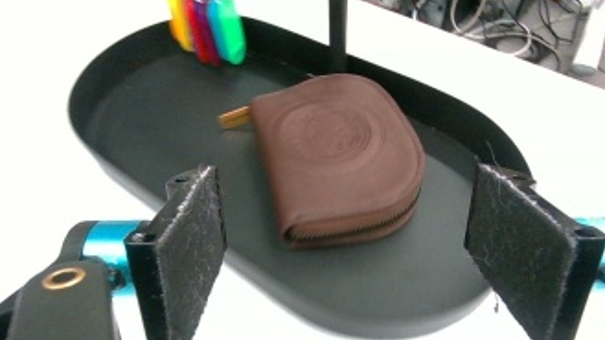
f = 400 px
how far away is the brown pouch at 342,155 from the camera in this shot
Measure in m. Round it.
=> 0.21 m.
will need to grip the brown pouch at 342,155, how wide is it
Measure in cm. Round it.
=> 8 cm.
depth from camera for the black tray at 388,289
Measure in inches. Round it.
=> 8 in.
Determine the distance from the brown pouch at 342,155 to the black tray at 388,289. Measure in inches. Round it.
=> 3 in.
